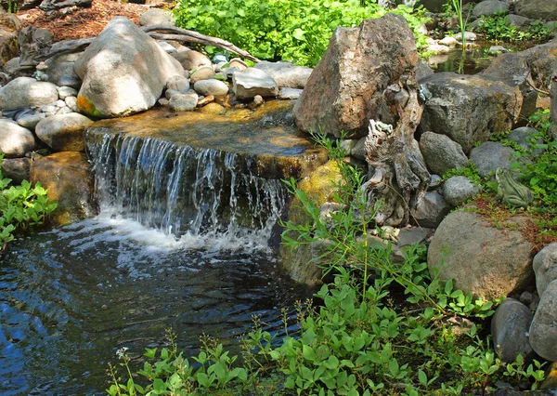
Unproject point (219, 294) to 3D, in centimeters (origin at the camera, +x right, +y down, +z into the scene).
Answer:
(-53, 87, 555)

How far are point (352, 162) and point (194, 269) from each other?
1.95 m

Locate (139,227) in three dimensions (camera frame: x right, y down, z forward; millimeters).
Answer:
(-1636, 345, 7207)

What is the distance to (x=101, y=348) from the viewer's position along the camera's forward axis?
4.79 meters

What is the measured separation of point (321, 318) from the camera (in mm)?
4172

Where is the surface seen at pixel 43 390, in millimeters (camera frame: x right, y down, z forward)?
(-1649, 1350, 4285)

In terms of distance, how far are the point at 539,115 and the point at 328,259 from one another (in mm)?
2645

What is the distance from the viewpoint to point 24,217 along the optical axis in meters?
6.97

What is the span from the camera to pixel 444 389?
3.62m

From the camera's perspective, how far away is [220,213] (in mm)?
6926

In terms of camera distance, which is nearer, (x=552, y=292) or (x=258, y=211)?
(x=552, y=292)

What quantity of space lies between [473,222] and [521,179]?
2.51ft

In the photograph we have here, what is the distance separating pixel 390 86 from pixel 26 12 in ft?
28.5

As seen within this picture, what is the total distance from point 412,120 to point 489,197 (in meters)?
1.10

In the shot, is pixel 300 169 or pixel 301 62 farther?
pixel 301 62

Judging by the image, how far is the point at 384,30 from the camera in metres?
6.50

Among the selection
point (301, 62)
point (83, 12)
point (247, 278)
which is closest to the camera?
point (247, 278)

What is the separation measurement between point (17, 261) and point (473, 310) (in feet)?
14.9

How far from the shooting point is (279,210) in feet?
21.3

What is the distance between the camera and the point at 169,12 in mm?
11680

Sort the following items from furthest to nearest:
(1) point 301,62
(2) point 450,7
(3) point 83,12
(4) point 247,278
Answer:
(2) point 450,7, (3) point 83,12, (1) point 301,62, (4) point 247,278

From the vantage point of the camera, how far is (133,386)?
3619mm

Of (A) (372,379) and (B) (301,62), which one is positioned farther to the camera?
(B) (301,62)
